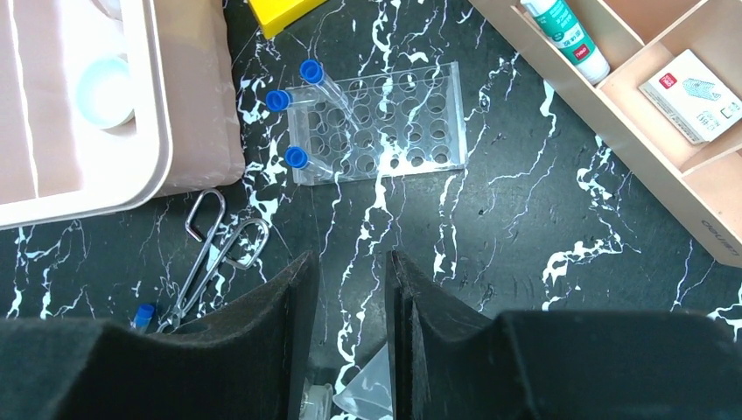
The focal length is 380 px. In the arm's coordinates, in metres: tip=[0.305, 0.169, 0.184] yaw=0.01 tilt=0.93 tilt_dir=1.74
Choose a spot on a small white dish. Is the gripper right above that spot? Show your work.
Small white dish: at (104, 92)
Where the gripper would land: (398, 240)
Offset right in the image ≈ -0.263 m
Offset up in the image ≈ 0.134 m
Image right, in the arm's axes = (cos(yaw), sin(yaw)) = (cos(0.01), sin(0.01)) = (1.000, 0.010)
Image up, in the arm's axes = (-sin(yaw), cos(yaw)) = (-0.010, 1.000)
Move = offset right · image right + offset up · image up = -0.263 · (1.000, 0.010) + 0.134 · (-0.010, 1.000) = (-0.264, 0.131) m
Goal = tip + move = (0.305, 0.169) + (-0.264, 0.131) = (0.041, 0.300) m
Distance to move = √((-0.264)² + 0.131²) = 0.295 m
Lined up (within 0.02 m)? 0.295 ≥ 0.02, so no
